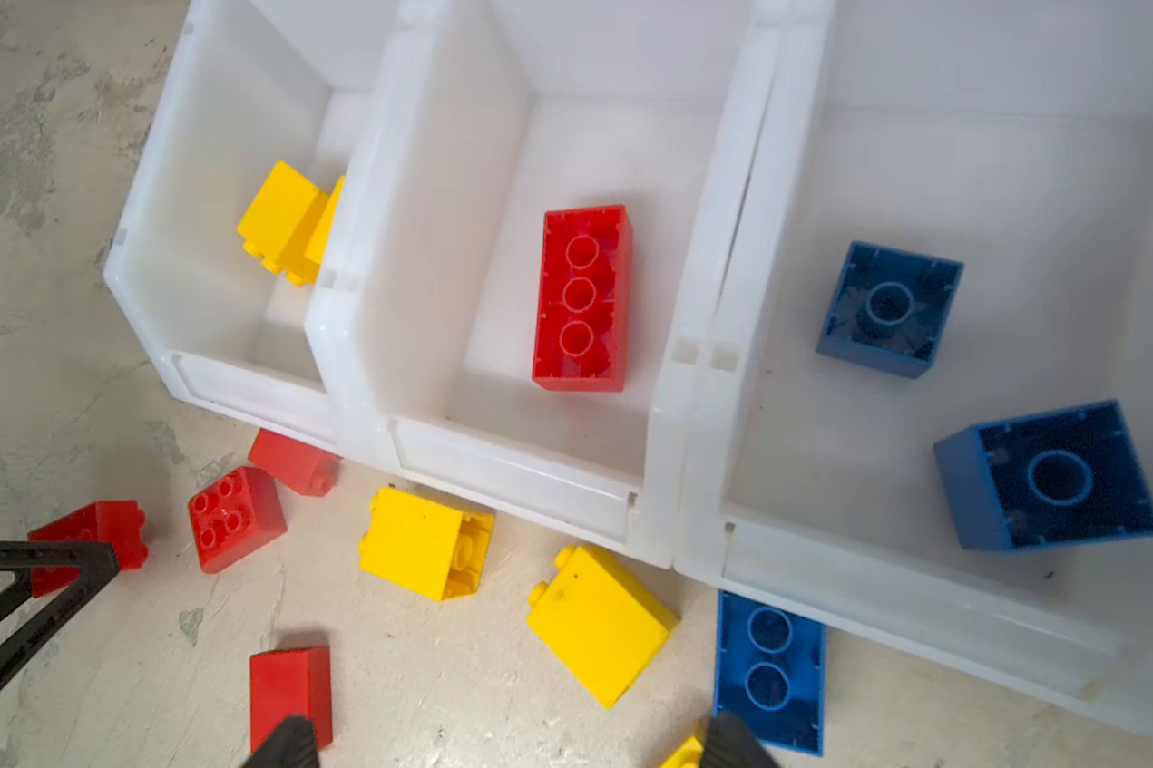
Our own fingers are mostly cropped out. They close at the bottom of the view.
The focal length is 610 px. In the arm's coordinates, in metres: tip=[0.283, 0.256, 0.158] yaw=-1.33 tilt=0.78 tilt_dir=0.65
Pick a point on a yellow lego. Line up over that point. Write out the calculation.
Yellow lego: pixel (600, 619)
Spot straight below the gripper: (642, 665)
Gap right in the picture ~ -0.013 m
Gap up in the picture ~ 0.013 m
Picture right, in the arm's axes = (cos(yaw), sin(yaw)) = (cos(-1.33), sin(-1.33)) = (0.238, -0.971)
Picture up, in the arm's axes = (-sin(yaw), cos(yaw)) = (0.971, 0.238)
Move = gap right * picture right + gap up * picture up = -0.013 * (0.238, -0.971) + 0.013 * (0.971, 0.238) = (0.010, 0.016) m
New position = tip + move = (0.283, 0.256) + (0.010, 0.016) = (0.293, 0.272) m
Distance to move = sqrt(0.010**2 + 0.016**2) = 0.019 m
Lined up before the move (within 0.02 m)? 0.019 < 0.02, so yes
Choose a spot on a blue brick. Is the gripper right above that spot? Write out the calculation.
Blue brick: pixel (769, 687)
Spot straight below the gripper: (642, 665)
Gap right in the picture ~ 0.038 m
Gap up in the picture ~ -0.006 m
Picture right, in the arm's axes = (cos(yaw), sin(yaw)) = (cos(-1.33), sin(-1.33)) = (0.238, -0.971)
Picture up, in the arm's axes = (-sin(yaw), cos(yaw)) = (0.971, 0.238)
Move = gap right * picture right + gap up * picture up = 0.038 * (0.238, -0.971) + (-0.006) * (0.971, 0.238) = (0.003, -0.038) m
New position = tip + move = (0.283, 0.256) + (0.003, -0.038) = (0.286, 0.218) m
Distance to move = sqrt(0.003**2 + (-0.038)**2) = 0.038 m
Lined up (within 0.02 m)? 0.038 >= 0.02, so no
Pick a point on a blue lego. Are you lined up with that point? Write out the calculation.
Blue lego: pixel (1041, 476)
Spot straight below the gripper: (642, 665)
Gap right in the picture ~ 0.110 m
Gap up in the picture ~ 0.051 m
Picture right, in the arm's axes = (cos(yaw), sin(yaw)) = (cos(-1.33), sin(-1.33)) = (0.238, -0.971)
Picture up, in the arm's axes = (-sin(yaw), cos(yaw)) = (0.971, 0.238)
Move = gap right * picture right + gap up * picture up = 0.110 * (0.238, -0.971) + 0.051 * (0.971, 0.238) = (0.076, -0.095) m
New position = tip + move = (0.283, 0.256) + (0.076, -0.095) = (0.359, 0.161) m
Distance to move = sqrt(0.076**2 + (-0.095)**2) = 0.122 m
Lined up (within 0.02 m)? 0.122 >= 0.02, so no
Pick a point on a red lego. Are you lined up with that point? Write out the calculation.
Red lego: pixel (576, 355)
Spot straight below the gripper: (642, 665)
Gap right in the picture ~ -0.020 m
Gap up in the picture ~ 0.100 m
Picture right, in the arm's axes = (cos(yaw), sin(yaw)) = (cos(-1.33), sin(-1.33)) = (0.238, -0.971)
Picture up, in the arm's axes = (-sin(yaw), cos(yaw)) = (0.971, 0.238)
Move = gap right * picture right + gap up * picture up = -0.020 * (0.238, -0.971) + 0.100 * (0.971, 0.238) = (0.092, 0.043) m
New position = tip + move = (0.283, 0.256) + (0.092, 0.043) = (0.375, 0.299) m
Distance to move = sqrt(0.092**2 + 0.043**2) = 0.102 m
Lined up (within 0.02 m)? 0.102 >= 0.02, so no
